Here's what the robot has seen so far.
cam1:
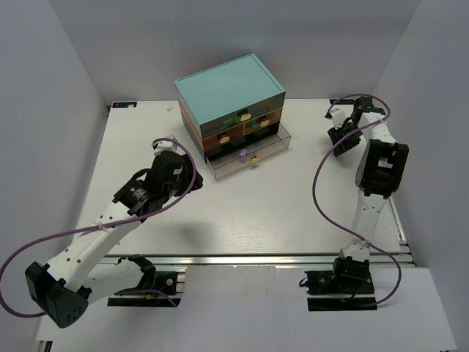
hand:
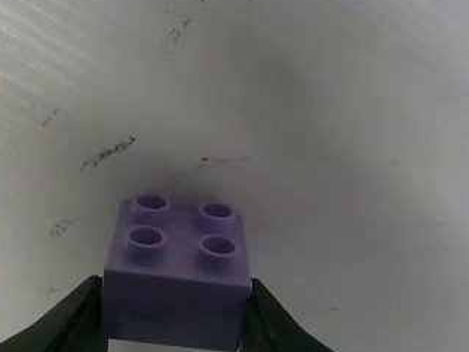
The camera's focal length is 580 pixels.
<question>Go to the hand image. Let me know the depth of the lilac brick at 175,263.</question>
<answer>124 millimetres.</answer>
